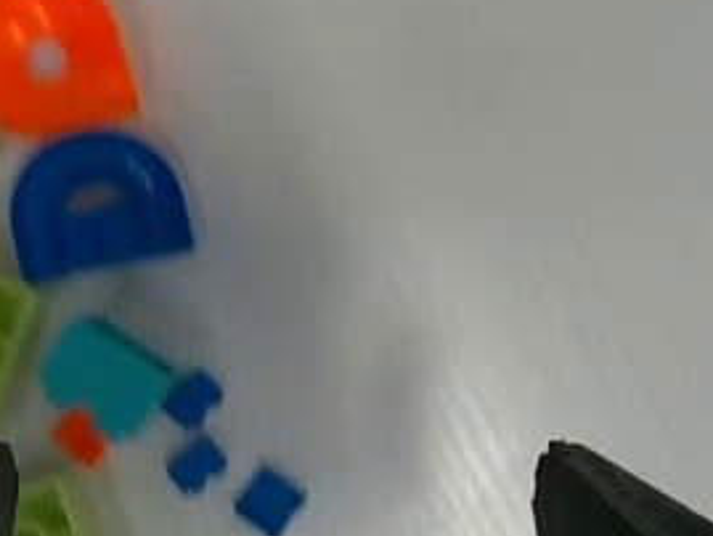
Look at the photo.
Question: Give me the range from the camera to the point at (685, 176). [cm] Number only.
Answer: 30.9

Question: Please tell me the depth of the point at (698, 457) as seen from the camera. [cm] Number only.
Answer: 30.6

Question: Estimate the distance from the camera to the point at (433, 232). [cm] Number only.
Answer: 30.5

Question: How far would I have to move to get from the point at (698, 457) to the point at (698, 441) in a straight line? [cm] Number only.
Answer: 0.5

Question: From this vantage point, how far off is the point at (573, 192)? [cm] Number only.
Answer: 30.7

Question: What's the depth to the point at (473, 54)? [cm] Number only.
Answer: 30.7

